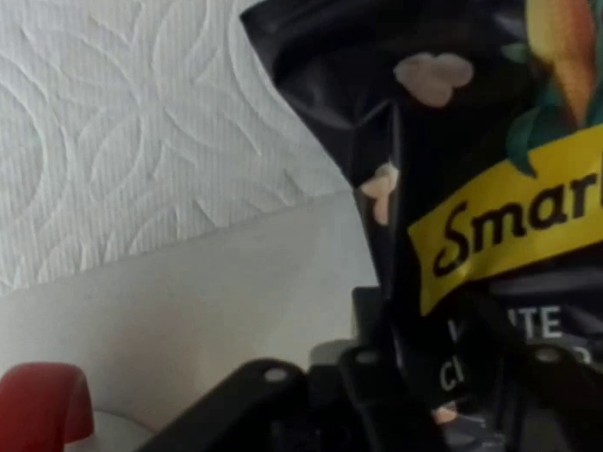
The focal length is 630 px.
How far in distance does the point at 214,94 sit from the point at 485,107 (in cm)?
7.0

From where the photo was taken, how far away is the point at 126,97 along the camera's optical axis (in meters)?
0.17

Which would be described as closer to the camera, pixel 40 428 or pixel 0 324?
pixel 40 428

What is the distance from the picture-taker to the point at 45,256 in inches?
6.94

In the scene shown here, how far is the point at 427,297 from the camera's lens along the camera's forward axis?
6.10 inches

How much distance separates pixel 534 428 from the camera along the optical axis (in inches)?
4.39

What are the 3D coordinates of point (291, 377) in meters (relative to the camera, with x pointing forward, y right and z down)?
(0.117, -0.002, 0.028)

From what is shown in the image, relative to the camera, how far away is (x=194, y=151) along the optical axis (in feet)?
0.57

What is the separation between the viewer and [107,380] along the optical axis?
19.3 cm

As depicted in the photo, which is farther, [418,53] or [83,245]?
[83,245]

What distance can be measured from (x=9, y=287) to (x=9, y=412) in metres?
0.06

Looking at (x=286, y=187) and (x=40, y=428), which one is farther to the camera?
(x=286, y=187)

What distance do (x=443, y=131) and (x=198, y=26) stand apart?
0.224 ft

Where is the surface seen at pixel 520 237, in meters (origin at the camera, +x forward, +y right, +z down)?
(0.154, 0.054, 0.003)

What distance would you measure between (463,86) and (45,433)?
0.372ft

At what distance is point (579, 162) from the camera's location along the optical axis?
0.498 ft

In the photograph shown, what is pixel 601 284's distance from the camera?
0.523 feet
